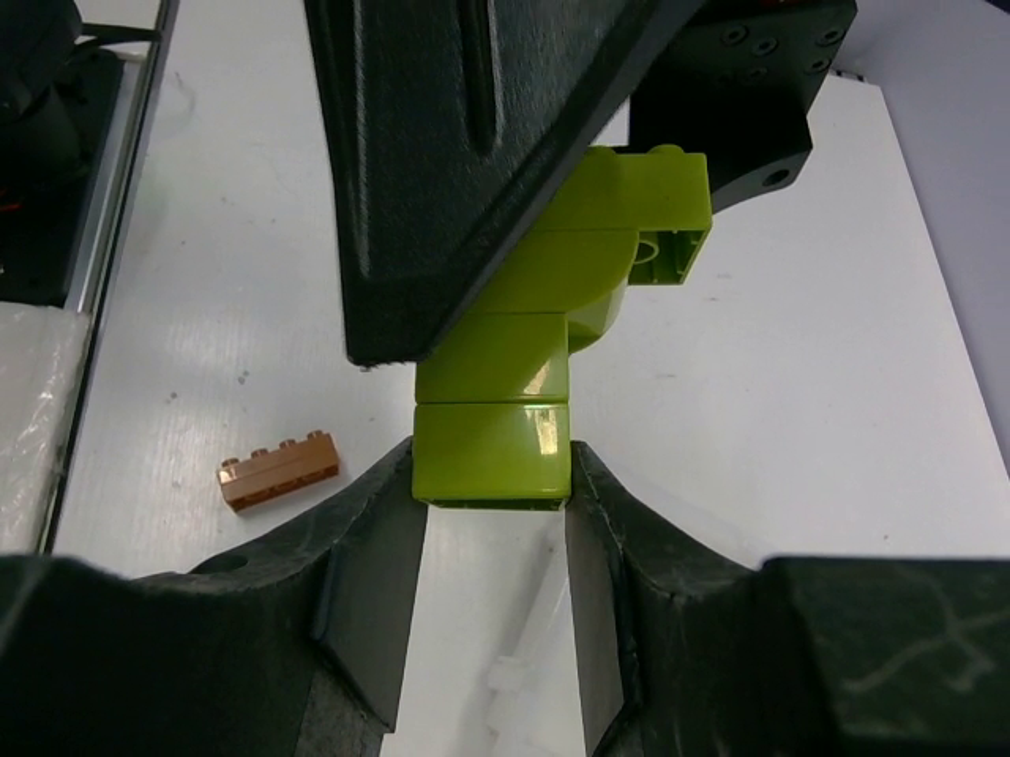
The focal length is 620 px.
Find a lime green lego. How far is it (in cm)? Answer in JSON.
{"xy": [628, 220], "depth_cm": 13.1}
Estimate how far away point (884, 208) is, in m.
0.61
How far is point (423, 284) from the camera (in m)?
0.09
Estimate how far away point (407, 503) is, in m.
0.12
